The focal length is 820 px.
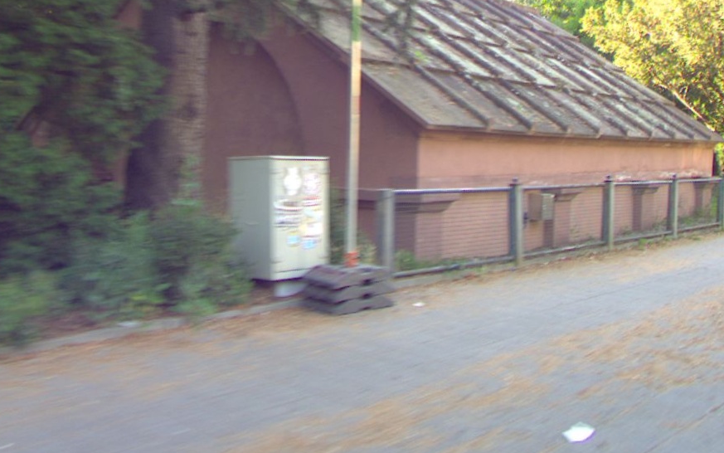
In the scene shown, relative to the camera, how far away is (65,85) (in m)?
6.23

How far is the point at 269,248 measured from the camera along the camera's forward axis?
22.9ft

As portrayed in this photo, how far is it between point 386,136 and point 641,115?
7436 millimetres

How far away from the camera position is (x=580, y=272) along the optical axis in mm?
9655

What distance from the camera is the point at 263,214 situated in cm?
698

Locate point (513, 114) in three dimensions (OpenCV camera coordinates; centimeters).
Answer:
(204, -151, 1197)

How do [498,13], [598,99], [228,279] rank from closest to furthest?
[228,279]
[598,99]
[498,13]

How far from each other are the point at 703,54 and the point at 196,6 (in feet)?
56.2

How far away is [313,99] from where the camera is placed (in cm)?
1113

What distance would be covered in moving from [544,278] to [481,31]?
7705 mm

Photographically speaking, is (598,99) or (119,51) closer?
(119,51)

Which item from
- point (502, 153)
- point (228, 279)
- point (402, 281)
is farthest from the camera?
point (502, 153)

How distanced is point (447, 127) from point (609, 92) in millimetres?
7682

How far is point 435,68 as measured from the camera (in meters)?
11.9

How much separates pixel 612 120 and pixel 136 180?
9.16 m

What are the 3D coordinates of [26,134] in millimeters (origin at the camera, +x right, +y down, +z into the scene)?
(-2600, -673, 6068)

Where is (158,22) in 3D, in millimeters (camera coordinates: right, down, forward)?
(-2130, -2070, 8409)

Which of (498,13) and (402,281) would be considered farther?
(498,13)

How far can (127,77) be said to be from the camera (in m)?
6.47

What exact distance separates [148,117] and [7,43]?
2.85 meters

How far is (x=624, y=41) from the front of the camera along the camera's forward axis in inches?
965

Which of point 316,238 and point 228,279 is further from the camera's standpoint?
point 316,238

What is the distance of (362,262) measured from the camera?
23.3ft
